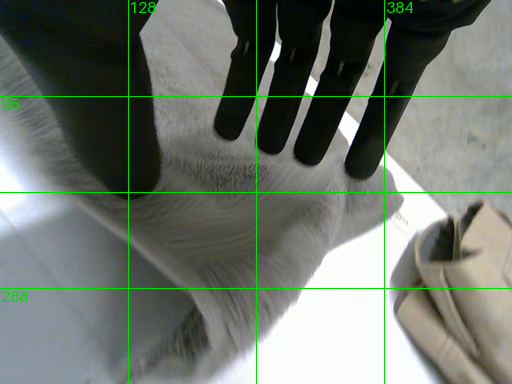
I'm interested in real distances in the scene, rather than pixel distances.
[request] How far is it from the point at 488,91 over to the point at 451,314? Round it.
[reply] Around 16 inches
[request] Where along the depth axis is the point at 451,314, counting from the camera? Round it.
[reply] Around 7 inches
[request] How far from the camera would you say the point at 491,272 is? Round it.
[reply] Around 7 inches
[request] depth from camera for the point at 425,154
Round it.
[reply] Around 20 inches
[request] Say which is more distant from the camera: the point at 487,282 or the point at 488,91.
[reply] The point at 488,91
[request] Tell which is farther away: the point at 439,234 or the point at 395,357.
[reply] The point at 439,234
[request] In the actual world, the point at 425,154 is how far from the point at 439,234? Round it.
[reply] Around 10 inches
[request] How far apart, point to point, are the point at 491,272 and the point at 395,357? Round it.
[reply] Around 3 inches
